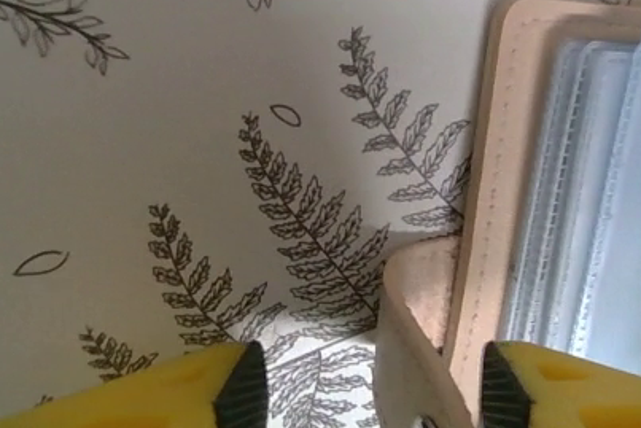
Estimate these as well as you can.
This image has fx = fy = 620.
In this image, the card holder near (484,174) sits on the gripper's right.
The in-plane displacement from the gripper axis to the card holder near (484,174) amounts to 0.7 inches right and 0.9 inches up.
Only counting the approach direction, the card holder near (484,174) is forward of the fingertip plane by 0.9 inches.
